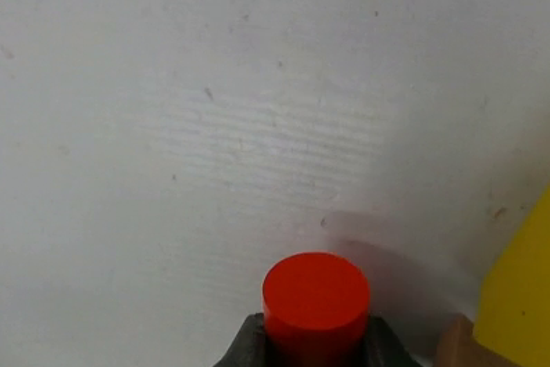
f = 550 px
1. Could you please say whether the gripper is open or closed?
The dark fingers appear to be closed around an object, one on each side of it.
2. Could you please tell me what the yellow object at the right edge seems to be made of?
It looks like painted wood or plastic, though it is hard to be certain from this view.
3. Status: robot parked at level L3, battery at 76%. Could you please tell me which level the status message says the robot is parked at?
Level L3
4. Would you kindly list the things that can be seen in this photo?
There is a red cylinder, dark gripper fingers, part of a yellow object and part of a brown object, all over a pale, marked surface.
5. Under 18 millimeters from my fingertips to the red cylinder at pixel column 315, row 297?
No.
